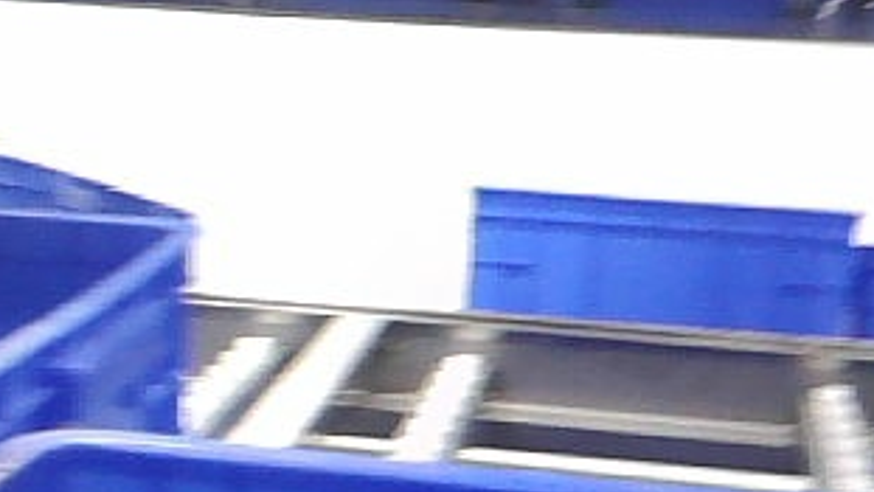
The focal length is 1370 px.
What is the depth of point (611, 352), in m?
1.006
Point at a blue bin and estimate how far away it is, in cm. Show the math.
Position in the image: (552, 251)
Edges: (475, 250), (854, 275)
Span in the image = sqrt((854 - 475)^2 + (275 - 250)^2) = 380 px
True span ≈ 32.4 cm
Distance = focal length * true span / span in the image = 1370 * 32.4 / 380 = 116.8 cm
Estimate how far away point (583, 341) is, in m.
1.006
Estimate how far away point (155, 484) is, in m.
0.472
